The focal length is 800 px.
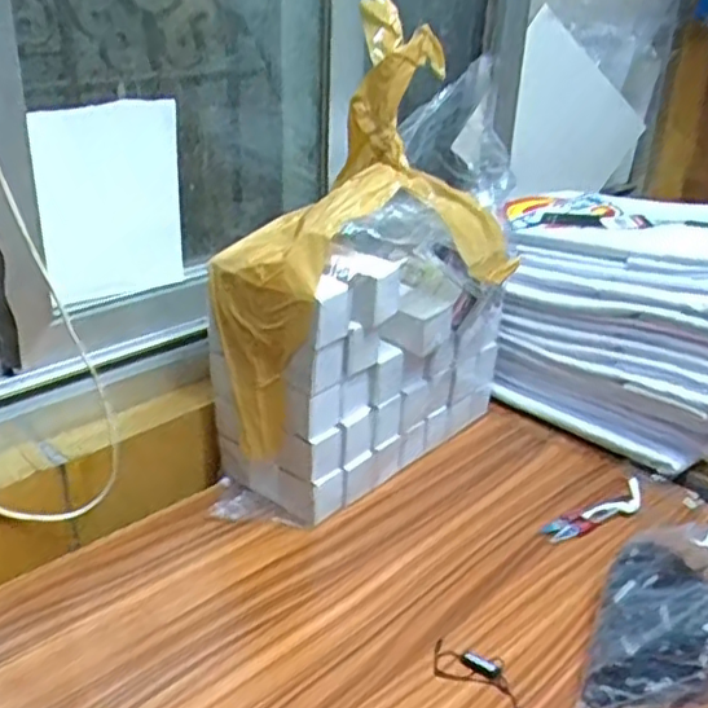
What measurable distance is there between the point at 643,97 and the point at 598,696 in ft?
3.07

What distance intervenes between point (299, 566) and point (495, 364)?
1.089ft

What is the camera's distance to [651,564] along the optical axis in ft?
1.99

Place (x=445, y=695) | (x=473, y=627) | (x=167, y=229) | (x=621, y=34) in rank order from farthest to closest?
1. (x=621, y=34)
2. (x=167, y=229)
3. (x=473, y=627)
4. (x=445, y=695)

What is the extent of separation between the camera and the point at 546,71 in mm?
1148

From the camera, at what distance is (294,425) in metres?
0.66

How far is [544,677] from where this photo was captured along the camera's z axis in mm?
556

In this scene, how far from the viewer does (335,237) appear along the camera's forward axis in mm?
609

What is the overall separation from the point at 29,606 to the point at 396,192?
16.99 inches

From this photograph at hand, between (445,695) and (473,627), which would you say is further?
(473,627)

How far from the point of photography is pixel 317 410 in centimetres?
65.4

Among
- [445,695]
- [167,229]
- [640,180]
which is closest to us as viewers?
[445,695]

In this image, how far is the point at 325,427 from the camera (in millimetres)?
669

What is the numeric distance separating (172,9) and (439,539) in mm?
621

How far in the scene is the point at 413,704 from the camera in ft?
1.77

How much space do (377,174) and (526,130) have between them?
0.68 metres

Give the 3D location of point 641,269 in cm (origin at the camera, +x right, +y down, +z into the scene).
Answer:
(26.7, -7.8, 74.9)

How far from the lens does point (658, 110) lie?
1.23 m

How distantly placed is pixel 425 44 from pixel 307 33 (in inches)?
7.49

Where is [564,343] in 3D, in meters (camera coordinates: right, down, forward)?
(0.211, -0.010, 0.806)

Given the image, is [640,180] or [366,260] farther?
[640,180]

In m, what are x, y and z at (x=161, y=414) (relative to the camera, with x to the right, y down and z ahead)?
(-0.177, 0.056, 0.730)

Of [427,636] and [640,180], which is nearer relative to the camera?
[427,636]
